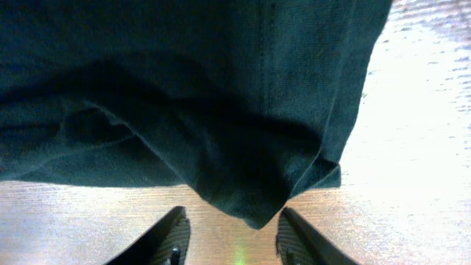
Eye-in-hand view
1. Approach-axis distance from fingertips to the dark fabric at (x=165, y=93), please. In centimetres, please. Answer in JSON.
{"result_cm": 0.9}
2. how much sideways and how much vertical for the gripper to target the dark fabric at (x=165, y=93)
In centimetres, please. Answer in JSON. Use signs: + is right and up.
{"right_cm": -2.3, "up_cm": 4.9}
